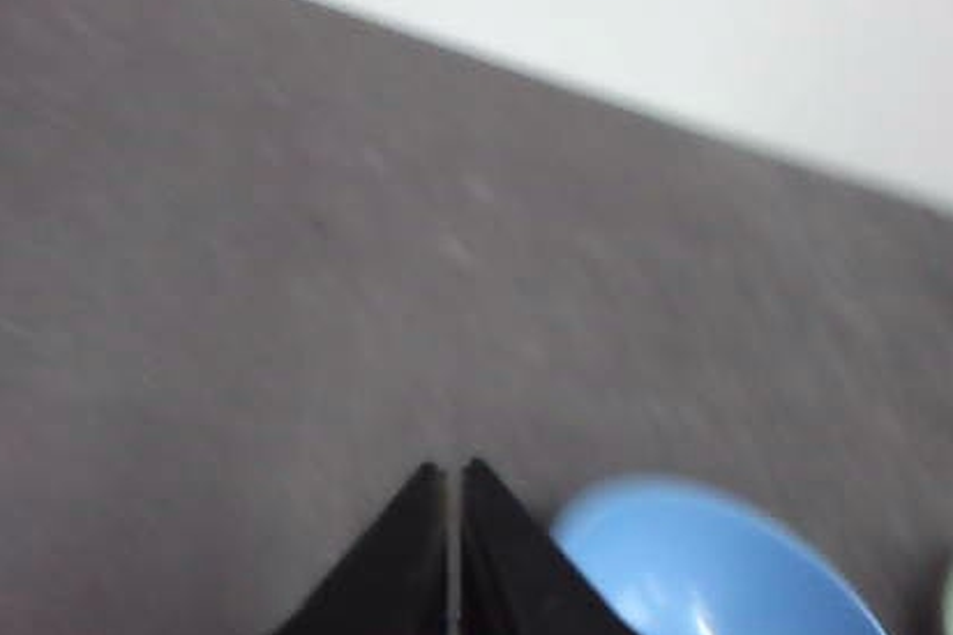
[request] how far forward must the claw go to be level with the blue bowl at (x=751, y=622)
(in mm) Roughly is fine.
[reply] 212 mm or so.
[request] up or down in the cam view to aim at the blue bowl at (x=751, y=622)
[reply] That's a move down.
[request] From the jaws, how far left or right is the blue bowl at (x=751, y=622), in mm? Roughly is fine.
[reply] 109 mm to the right, roughly.
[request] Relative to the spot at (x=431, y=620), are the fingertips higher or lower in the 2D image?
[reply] The fingertips are higher in the 2D image.
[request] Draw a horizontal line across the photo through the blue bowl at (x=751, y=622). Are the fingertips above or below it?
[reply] In the photo, the fingertips are above the blue bowl at (x=751, y=622).
